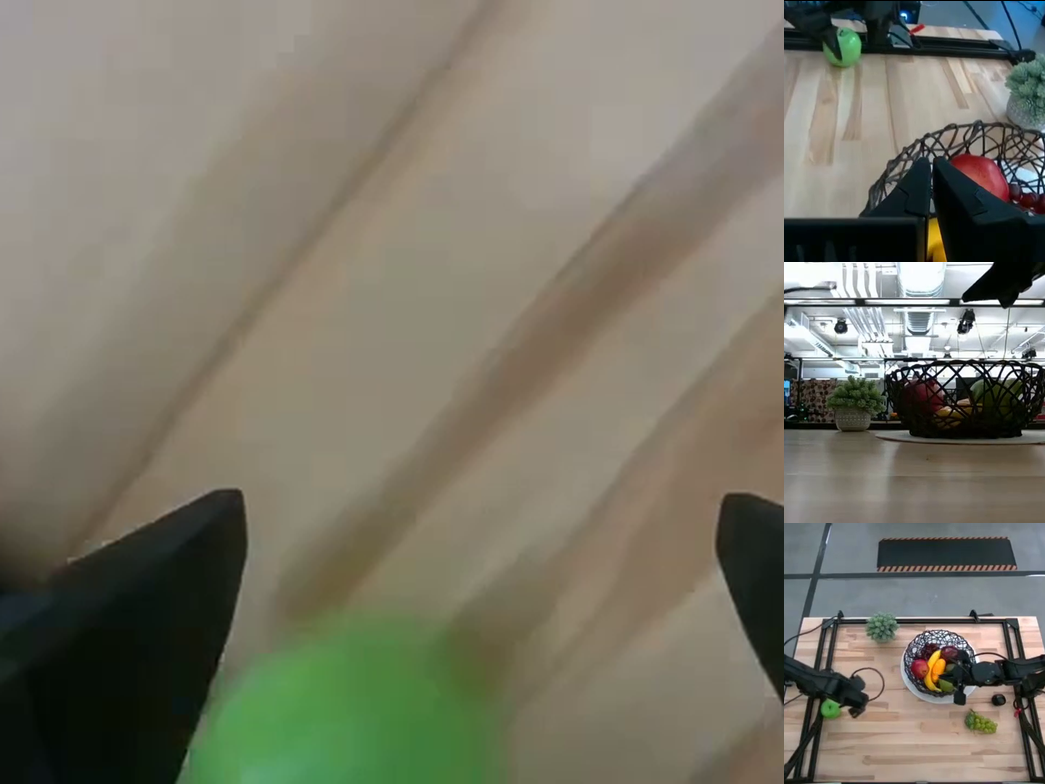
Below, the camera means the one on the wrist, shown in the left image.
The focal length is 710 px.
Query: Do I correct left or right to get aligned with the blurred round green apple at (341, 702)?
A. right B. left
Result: B
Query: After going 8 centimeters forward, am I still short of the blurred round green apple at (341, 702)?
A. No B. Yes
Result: A
